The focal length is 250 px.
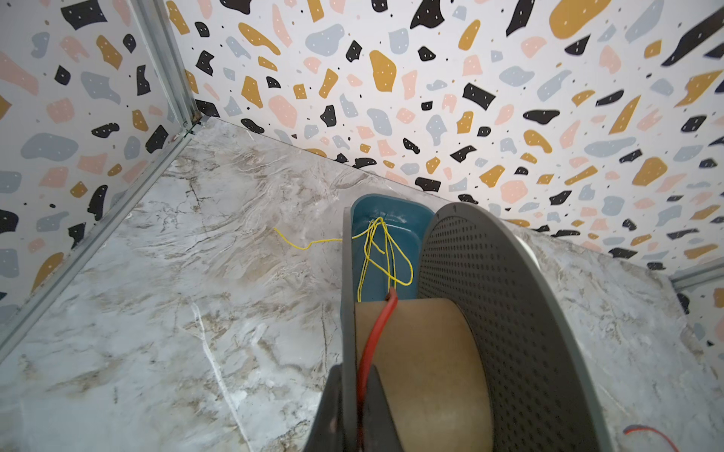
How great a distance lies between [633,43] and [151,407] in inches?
28.54

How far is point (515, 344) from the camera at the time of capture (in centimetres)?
9.6

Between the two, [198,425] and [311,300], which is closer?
[198,425]

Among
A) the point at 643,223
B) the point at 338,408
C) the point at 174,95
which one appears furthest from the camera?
the point at 643,223

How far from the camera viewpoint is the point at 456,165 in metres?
0.519

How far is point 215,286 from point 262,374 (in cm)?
13.5

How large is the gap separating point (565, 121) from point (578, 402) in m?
0.494

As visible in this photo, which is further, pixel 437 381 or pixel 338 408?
pixel 437 381

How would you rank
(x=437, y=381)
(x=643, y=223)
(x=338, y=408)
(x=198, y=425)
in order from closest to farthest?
(x=338, y=408) → (x=437, y=381) → (x=198, y=425) → (x=643, y=223)

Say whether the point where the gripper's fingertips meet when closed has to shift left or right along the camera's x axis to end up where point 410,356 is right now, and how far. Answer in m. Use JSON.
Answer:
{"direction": "right", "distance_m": 0.026}

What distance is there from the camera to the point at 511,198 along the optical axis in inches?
21.86

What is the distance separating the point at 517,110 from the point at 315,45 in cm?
34.0

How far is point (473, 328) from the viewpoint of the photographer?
128mm

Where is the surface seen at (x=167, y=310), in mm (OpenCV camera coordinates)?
(-256, 90, 342)

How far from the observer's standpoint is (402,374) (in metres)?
0.116

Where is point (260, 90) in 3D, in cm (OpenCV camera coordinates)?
(-18.1, -25.9, 47.4)

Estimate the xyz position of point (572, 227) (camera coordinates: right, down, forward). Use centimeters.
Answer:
(49.4, -2.5, 58.1)

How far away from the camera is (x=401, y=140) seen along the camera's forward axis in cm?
50.0

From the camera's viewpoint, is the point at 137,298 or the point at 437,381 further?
the point at 137,298

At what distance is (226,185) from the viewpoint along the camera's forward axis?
45.4 cm

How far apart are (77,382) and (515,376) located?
0.437 meters

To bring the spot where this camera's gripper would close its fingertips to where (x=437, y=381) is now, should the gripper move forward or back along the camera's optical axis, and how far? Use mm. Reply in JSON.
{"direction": "forward", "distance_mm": 21}

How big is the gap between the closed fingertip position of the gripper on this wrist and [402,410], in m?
0.033

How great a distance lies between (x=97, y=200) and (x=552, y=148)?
0.776m

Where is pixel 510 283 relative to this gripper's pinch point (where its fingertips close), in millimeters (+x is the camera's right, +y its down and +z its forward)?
(61, -34, 7)

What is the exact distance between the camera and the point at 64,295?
1.066 feet

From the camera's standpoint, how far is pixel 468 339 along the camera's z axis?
0.420 feet
